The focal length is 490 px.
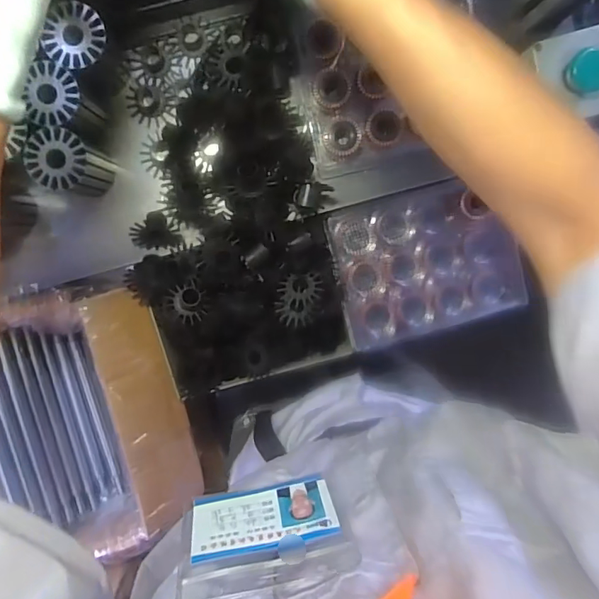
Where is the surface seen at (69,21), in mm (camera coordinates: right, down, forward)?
(-193, -233, 413)

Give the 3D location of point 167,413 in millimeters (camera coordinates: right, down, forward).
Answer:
(-152, 132, 568)

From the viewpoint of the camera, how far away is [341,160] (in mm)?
512

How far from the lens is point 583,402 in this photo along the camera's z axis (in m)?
0.260

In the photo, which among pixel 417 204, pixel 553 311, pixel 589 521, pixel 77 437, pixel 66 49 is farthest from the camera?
pixel 77 437

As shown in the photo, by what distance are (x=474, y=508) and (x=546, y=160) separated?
194 mm

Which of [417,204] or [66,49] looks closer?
[66,49]

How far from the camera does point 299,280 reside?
0.530 metres

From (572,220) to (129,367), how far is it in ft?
1.446

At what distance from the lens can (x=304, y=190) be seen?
484 millimetres

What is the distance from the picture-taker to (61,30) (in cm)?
41.3

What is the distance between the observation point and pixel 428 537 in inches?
10.59

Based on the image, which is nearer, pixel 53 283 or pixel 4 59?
pixel 4 59

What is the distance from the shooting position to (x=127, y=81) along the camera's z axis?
0.489 m

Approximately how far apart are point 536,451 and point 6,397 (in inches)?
21.31

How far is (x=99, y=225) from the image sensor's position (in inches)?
20.08

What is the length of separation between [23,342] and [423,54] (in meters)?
0.532

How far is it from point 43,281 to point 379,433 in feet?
1.198

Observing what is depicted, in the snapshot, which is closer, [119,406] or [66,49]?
[66,49]

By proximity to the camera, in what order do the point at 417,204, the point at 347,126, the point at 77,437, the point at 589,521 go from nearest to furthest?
the point at 589,521 → the point at 347,126 → the point at 417,204 → the point at 77,437

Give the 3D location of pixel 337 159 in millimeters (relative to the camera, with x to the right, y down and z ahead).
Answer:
(39, -145, 512)

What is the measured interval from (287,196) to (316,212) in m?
0.048

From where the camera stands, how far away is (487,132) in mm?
278
